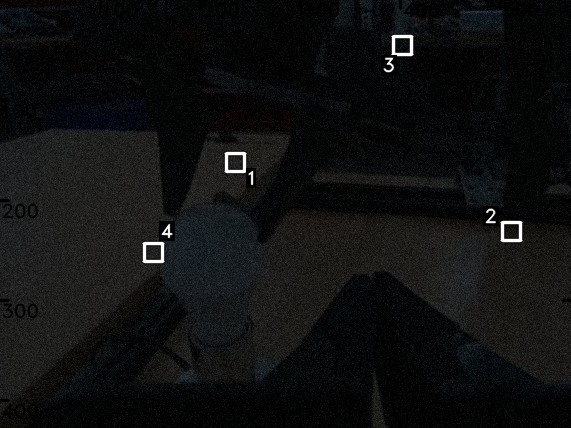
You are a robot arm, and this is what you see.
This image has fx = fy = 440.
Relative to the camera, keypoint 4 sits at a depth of 54.9 cm.
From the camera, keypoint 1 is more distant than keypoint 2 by 34.6 cm.
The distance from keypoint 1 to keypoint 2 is 54.4 cm.
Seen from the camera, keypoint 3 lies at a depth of 233.9 cm.
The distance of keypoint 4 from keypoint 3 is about 218.0 cm.
